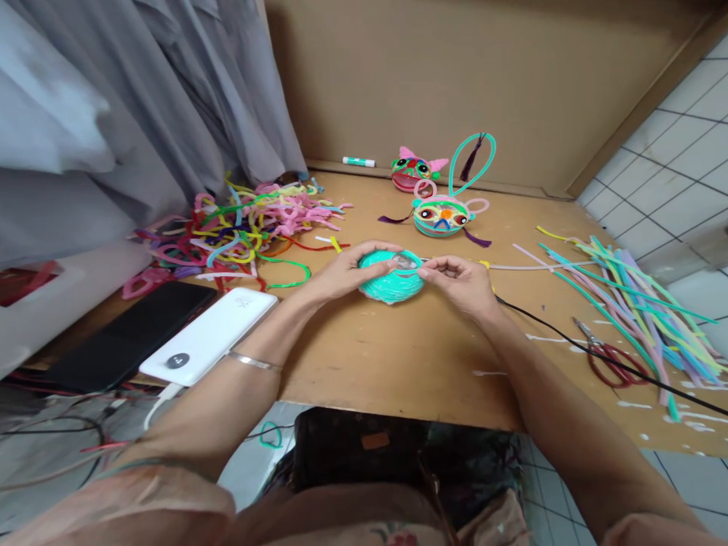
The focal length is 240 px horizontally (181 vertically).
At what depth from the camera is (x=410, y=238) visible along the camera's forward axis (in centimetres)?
50.5

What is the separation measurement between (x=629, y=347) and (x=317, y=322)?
17.90 inches

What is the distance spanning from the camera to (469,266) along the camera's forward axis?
0.27 meters

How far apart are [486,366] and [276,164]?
1.927ft

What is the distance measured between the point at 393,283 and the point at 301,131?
2.662 feet

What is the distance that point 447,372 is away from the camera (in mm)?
284

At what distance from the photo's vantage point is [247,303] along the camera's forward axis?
33.3 centimetres

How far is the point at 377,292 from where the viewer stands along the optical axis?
0.31 metres

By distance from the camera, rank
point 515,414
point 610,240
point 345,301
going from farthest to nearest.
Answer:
point 610,240
point 345,301
point 515,414

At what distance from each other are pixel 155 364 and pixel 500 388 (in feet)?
1.26

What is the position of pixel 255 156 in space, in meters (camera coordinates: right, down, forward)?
(-0.195, -0.282, 0.457)

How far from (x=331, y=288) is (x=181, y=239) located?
27.9 centimetres

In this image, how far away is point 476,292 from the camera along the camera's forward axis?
0.841ft

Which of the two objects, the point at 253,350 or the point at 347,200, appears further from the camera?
the point at 347,200

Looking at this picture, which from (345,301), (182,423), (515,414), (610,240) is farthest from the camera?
(610,240)

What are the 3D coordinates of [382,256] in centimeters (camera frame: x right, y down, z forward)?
(2.5, -2.9, 30.7)

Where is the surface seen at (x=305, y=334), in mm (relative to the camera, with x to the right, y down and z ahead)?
(-76, 110, 327)

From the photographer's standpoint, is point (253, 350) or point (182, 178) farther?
point (182, 178)

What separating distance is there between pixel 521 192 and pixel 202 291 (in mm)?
854

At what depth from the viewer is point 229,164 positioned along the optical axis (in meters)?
0.51

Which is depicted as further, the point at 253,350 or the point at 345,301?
the point at 345,301

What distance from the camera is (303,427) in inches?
15.20

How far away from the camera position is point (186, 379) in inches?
10.61
